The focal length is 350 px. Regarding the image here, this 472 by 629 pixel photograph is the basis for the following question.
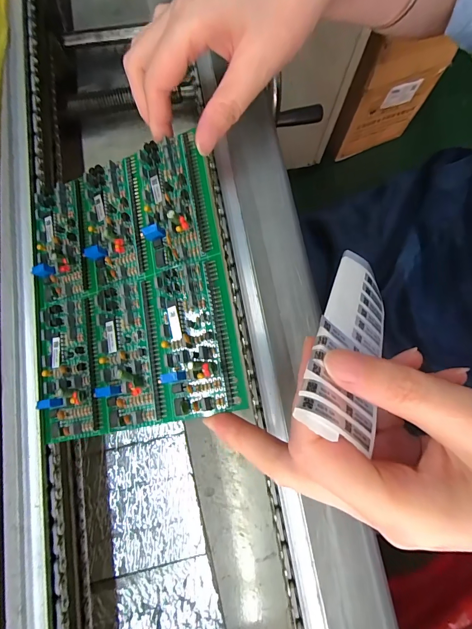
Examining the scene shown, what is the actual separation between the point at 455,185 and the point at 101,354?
0.36 m

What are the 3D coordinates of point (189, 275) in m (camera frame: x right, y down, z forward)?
(-0.026, -0.021, 0.193)

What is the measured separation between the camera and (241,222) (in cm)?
23.5

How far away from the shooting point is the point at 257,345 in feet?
0.72

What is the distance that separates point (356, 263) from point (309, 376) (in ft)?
0.23

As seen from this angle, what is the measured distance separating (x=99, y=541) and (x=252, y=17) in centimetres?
36.6

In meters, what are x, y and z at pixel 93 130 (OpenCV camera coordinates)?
(-0.154, -0.199, 0.378)

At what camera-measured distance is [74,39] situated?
36.5 cm

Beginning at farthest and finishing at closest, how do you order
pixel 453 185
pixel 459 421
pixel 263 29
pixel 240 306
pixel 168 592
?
pixel 453 185
pixel 168 592
pixel 240 306
pixel 263 29
pixel 459 421

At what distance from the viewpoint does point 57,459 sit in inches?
8.18

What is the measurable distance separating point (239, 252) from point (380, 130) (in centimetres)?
105.3

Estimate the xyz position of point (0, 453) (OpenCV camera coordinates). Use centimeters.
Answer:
(-13.0, 7.7, 19.2)

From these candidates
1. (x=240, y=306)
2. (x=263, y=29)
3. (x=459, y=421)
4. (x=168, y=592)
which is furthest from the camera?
(x=168, y=592)

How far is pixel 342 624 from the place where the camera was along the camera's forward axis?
0.18m

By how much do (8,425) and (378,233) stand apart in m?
0.36

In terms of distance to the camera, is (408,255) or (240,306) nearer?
(240,306)

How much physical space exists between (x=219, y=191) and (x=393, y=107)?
0.97 metres

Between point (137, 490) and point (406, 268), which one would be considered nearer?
point (137, 490)

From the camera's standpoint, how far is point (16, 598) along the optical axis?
17.8 centimetres

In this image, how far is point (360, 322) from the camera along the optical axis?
153mm

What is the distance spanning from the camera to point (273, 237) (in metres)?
0.23

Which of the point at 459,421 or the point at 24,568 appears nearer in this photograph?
the point at 459,421

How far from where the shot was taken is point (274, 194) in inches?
9.28
